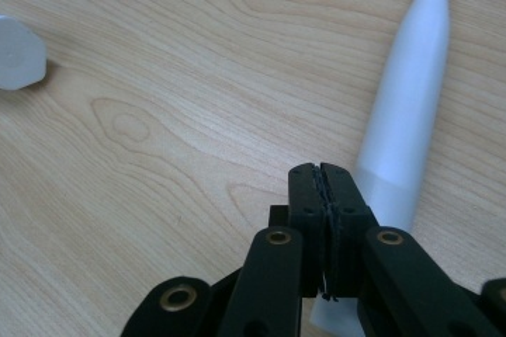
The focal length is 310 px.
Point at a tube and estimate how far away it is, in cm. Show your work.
Location: (14, 54)
Endpoints: (19, 21), (19, 89)
Apparent size = 89 - 21 = 68 px
Actual size ≈ 3.4 cm
Depth = focal length × actual size / apparent size = 310 × 3.4 / 68 = 15.5 cm
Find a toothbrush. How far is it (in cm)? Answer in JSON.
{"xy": [406, 132], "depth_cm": 12.3}
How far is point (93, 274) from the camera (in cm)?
13.2
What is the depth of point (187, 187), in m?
0.141
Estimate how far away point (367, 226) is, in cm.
7.7
